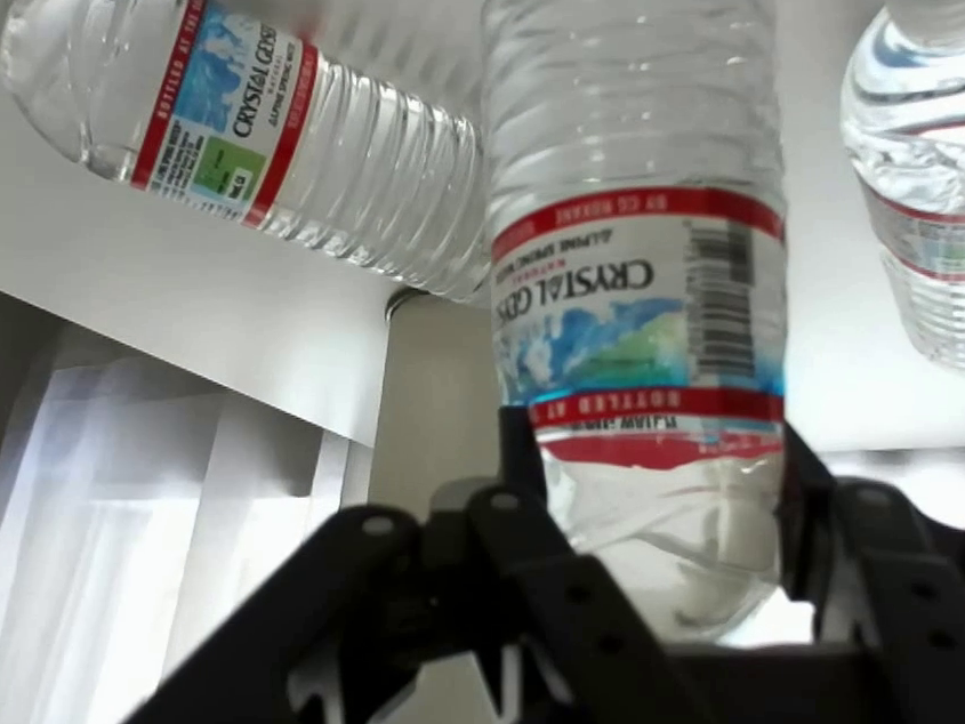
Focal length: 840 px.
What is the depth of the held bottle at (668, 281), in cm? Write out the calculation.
Real span: about 5.9 cm
Opposite edges: (490, 288), (784, 277)
Span in pixels = sqrt((784 - 490)^2 + (288 - 277)^2) = 294 px
Depth = focal length * real span / span in pixels = 840 * 5.9 / 294 = 16.9 cm
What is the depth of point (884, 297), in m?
0.434
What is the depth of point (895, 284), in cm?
28.7
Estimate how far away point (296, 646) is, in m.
0.091
